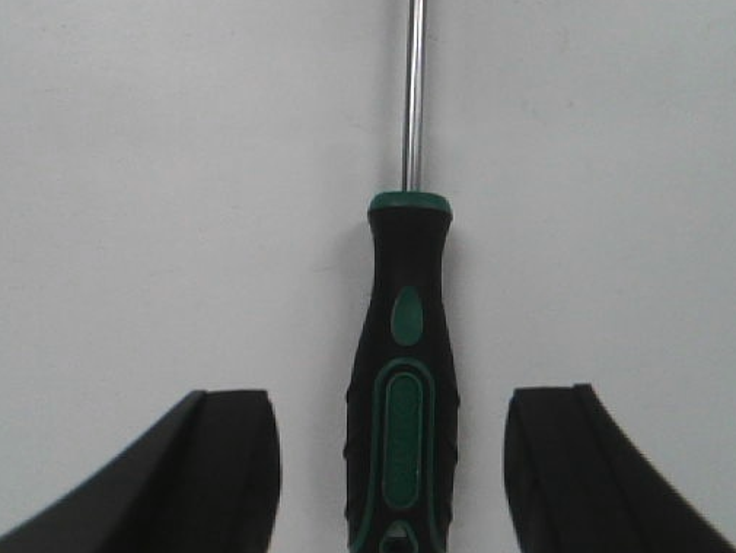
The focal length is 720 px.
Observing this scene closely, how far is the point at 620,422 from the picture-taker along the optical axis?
231 millimetres

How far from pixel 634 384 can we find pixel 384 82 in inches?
5.10

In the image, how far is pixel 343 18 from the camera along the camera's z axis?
24.6 centimetres

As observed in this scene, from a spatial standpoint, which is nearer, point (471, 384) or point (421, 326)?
point (421, 326)

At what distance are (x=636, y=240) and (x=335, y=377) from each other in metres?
0.109

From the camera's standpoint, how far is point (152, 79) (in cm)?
24.4

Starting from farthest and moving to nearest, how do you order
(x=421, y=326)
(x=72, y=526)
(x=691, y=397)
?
(x=691, y=397) → (x=421, y=326) → (x=72, y=526)

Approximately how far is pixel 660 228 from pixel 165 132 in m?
0.168

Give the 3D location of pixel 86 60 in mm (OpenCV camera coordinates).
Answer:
(-94, -73, 244)

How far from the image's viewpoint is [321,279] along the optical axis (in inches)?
9.31

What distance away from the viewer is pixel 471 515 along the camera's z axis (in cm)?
22.9

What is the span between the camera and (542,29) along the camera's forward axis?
245mm

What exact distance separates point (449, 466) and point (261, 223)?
9.8 cm

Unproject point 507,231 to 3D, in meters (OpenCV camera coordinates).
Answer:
(0.046, -0.015, 0.237)

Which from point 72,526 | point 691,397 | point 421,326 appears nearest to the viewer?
point 72,526

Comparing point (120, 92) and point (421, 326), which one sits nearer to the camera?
point (421, 326)

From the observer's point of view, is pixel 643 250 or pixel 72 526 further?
pixel 643 250

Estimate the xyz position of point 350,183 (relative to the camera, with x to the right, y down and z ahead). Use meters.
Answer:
(-0.006, -0.031, 0.240)

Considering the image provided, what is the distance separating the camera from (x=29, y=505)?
232mm

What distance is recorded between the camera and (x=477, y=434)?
0.231 m

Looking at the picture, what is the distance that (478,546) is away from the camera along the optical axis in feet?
0.749

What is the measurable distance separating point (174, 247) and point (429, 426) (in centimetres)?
10.3

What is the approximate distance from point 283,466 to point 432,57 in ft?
0.473
